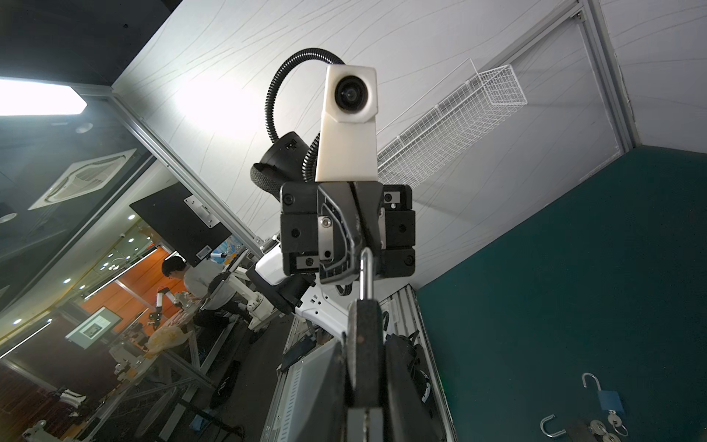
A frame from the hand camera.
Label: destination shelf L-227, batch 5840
What's the depth to the surface at (454,189)? I need it in inches. A rough figure will do. Format: JSON
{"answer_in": 29}
Which one is deeper in the image, the padlock near (366,344) or the surface at (484,390)? Format: JSON
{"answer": "surface at (484,390)"}
Is it the case that the surface at (370,340) is closer to the camera than the surface at (471,204)? Format: JSON
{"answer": true}
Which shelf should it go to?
It should go to shelf L-227.
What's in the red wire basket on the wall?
The wire basket is white, and it looks empty.
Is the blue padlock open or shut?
The blue padlock is open, with its shackle raised.
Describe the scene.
A tilted view shows a robot arm with a gripper and a camera in front of pale wall panels, beside a dark green surface. Some locks lie on that surface at the lower right, and a wire basket is fixed to the panels. On the left, a person is in a workspace with more equipment under ceiling lights.
